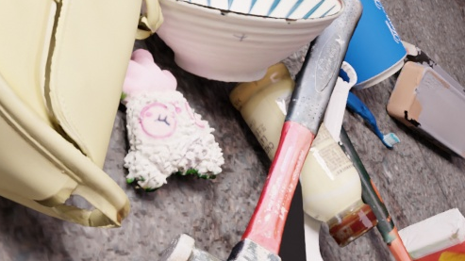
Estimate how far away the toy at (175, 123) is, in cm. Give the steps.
Opposite edges: (146, 49), (146, 191)
Physical size ≈ 10.0 cm
Apparent size = 191 - 49 = 142 px
Focal length ≈ 870 px
Distance from the camera = focal length * physical size / apparent size = 870 * 10.0 / 142 = 61.3 cm
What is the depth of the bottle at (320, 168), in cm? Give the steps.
Opposite edges: (266, 70), (370, 230)
Physical size ≈ 16.0 cm
Apparent size = sqrt((370 - 266)^2 + (230 - 70)^2) = 191 px
Distance from the camera = focal length * physical size / apparent size = 870 * 16.0 / 191 = 72.9 cm
